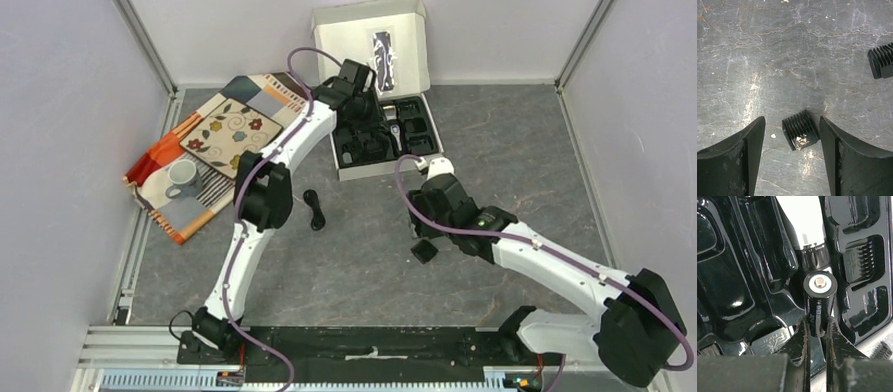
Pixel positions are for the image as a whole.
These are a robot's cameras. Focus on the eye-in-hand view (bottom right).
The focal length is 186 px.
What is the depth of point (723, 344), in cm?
13.6
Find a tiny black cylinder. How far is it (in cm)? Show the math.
Location: (819, 296)
Edge pixels: (805, 304), (833, 304)
Size in pixels = 833 − 805 = 28 px
Physical size ≈ 1.7 cm
Distance = focal length × physical size / size in pixels = 186 × 1.7 / 28 = 11.3 cm
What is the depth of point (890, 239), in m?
0.20
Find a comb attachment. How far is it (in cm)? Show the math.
Location: (862, 259)
Edge pixels: (857, 243), (861, 282)
Size in pixels = √((861 − 857)² + (282 − 243)²) = 39 px
Physical size ≈ 4.2 cm
Distance = focal length × physical size / size in pixels = 186 × 4.2 / 39 = 20.0 cm
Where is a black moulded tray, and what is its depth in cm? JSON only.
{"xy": [725, 277], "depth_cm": 15.6}
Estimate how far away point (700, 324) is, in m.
0.14
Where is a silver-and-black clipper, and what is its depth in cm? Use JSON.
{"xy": [803, 225], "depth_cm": 15.2}
